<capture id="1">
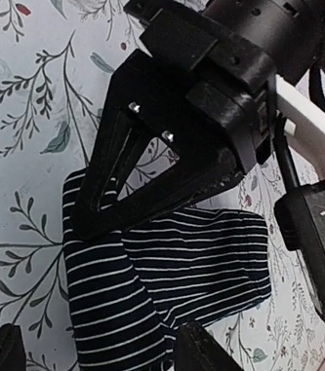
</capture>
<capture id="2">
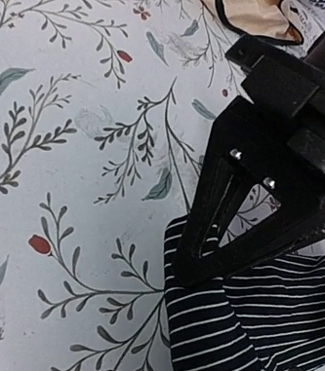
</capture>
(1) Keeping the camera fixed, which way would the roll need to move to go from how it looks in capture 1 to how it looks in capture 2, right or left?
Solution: right
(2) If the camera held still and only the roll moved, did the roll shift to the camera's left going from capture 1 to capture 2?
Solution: no
